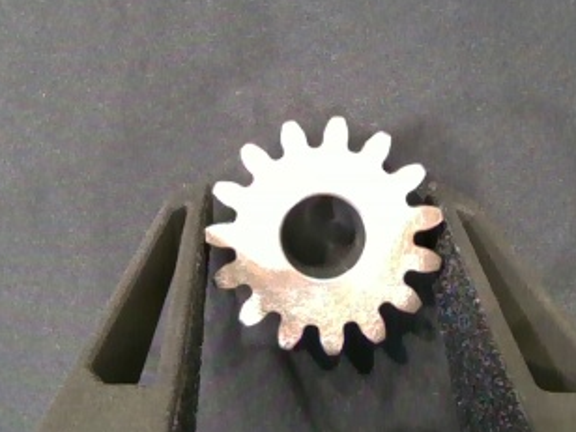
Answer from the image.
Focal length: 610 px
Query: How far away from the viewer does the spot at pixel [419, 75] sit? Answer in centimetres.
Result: 13.1
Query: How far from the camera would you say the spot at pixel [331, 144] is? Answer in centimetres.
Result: 11.1
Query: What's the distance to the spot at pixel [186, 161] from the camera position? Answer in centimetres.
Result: 13.2
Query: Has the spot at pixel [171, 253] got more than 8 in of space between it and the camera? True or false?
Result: false
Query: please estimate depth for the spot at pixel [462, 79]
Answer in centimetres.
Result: 13.1
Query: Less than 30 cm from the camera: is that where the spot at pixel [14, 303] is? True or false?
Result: true
